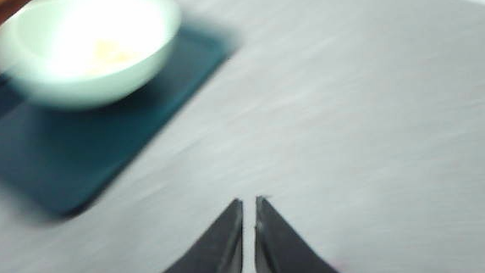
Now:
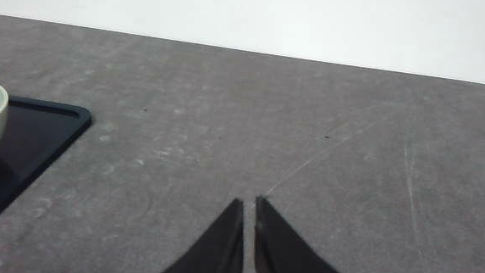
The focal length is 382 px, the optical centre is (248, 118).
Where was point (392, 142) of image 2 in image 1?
out of view
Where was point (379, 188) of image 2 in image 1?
out of view
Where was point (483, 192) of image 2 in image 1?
out of view
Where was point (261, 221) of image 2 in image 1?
on the gripper
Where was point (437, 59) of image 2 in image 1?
out of view
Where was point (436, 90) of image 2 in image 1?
out of view
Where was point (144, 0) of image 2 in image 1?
out of view
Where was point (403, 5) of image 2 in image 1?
out of view
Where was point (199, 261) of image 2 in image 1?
on the gripper
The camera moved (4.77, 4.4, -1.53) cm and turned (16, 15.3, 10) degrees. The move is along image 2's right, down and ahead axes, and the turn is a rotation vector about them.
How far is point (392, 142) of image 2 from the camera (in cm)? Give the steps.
Match in image 1: out of view, so can't triangulate
Estimated depth ≈ 47.4 cm
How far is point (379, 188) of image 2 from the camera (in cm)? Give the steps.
Match in image 1: out of view, so can't triangulate
Estimated depth ≈ 38.6 cm
